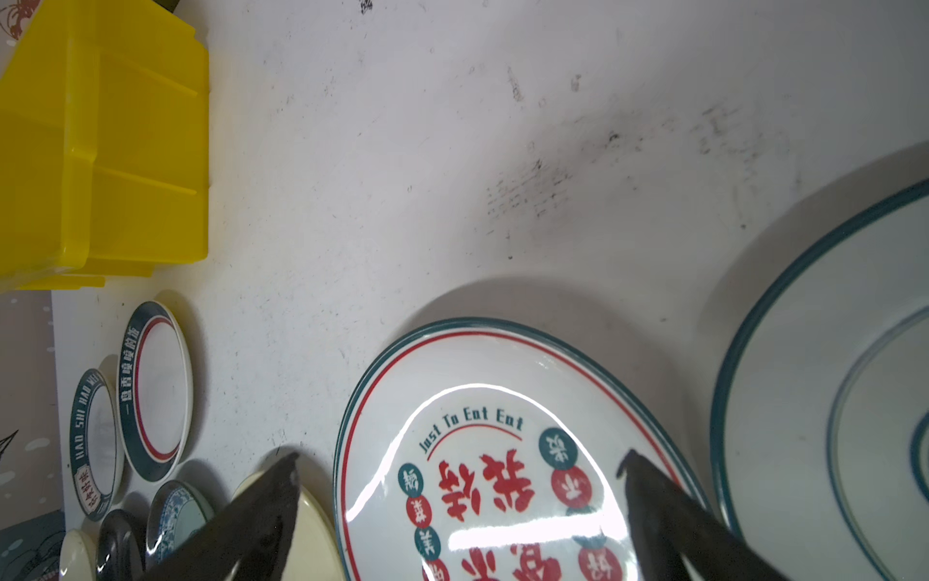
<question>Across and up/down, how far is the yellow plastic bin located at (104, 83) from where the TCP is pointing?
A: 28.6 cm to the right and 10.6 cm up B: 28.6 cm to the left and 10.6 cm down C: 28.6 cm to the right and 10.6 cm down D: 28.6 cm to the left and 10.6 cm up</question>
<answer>D</answer>
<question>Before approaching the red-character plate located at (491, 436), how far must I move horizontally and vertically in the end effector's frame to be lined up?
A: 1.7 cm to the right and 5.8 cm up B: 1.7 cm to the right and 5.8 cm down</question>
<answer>B</answer>
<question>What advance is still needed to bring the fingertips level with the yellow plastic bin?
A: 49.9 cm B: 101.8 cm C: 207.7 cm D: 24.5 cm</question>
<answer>D</answer>
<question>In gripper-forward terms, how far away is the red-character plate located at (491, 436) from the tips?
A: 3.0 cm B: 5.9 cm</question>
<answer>B</answer>
